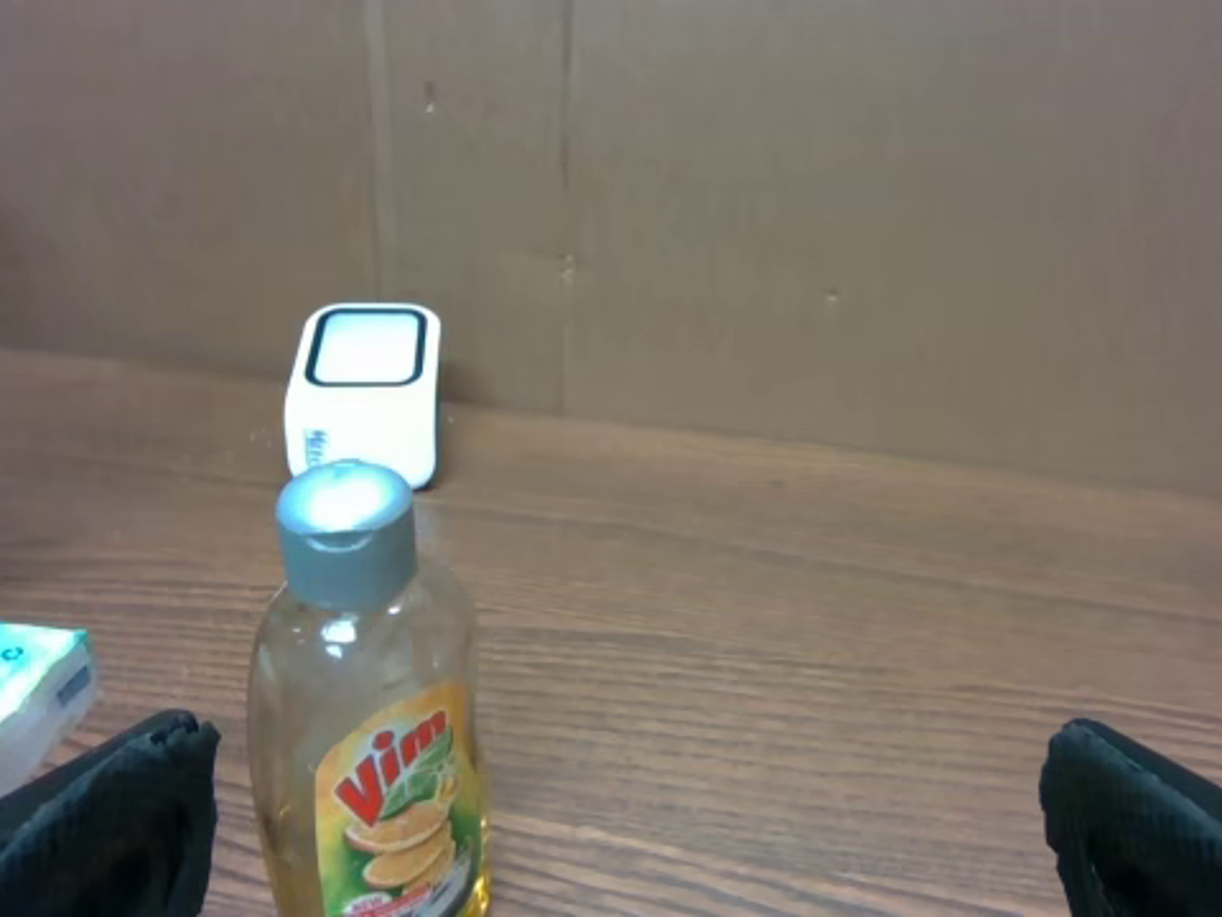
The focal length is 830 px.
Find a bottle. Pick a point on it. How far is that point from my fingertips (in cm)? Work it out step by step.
Where the fingertips would meet: pixel (647, 758), depth ≈ 9.5 cm
Bottle: pixel (365, 762), depth ≈ 20.5 cm
Forward = object depth - fingertip depth = 20.5 - 9.5 = 11.0 cm
Right of the fingertips ≈ -7.1 cm
Down from the fingertips ≈ 4.2 cm
Straight-line distance = √(forward² + right² + down²) = √(11.0² + (-7.1)² + 4.2²) = 13.7 cm
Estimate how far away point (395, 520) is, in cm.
19.5
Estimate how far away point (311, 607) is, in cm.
19.9
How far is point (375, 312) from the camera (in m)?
0.568
